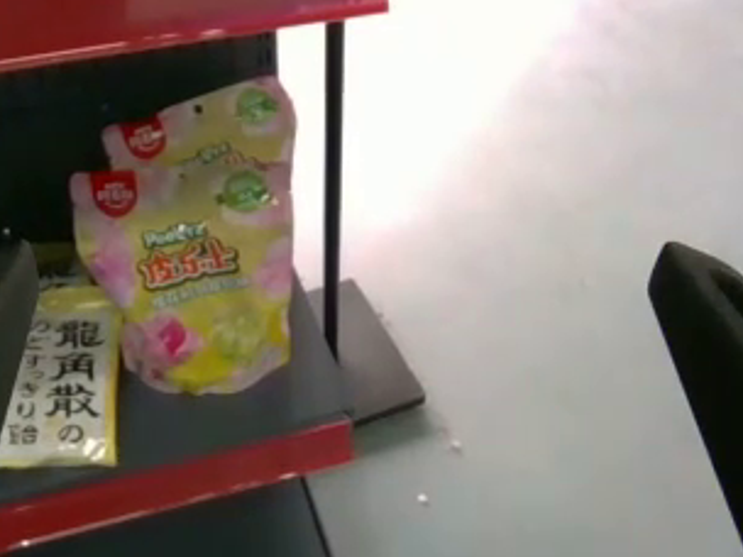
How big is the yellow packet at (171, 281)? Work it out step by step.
Real size: about 15.3 cm
Opposite edges: (104, 285), (292, 274)
Size in pixels = sqrt((292 - 104)^2 + (285 - 274)^2) = 188 px
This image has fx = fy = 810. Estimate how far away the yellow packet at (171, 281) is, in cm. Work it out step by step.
Depth = focal length * real size / size in pixels = 810 * 15.3 / 188 = 65.9 cm
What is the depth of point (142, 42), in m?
0.385
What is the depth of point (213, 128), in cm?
68.1
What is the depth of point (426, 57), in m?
2.071
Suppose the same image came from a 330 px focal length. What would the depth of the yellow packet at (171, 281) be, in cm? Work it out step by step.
Depth = focal length * real size / size in pixels = 330 * 15.3 / 188 = 26.9 cm
